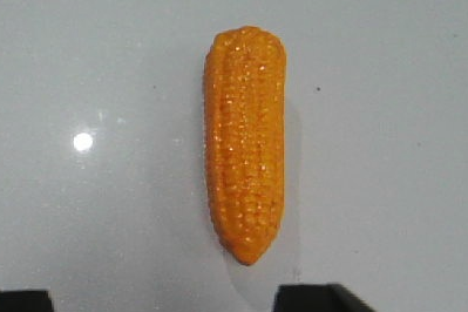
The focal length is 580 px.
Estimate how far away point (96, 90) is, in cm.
35.9
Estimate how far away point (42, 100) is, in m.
0.359
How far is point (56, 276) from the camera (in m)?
0.305
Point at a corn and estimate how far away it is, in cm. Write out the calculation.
Location: (245, 61)
Edge pixels: (241, 263), (245, 27)
Size in pixels = sqrt((245 - 241)**2 + (263 - 27)**2) = 236 px
Real size ~ 13.0 cm
Depth = focal length * real size / size in pixels = 580 * 13.0 / 236 = 31.9 cm
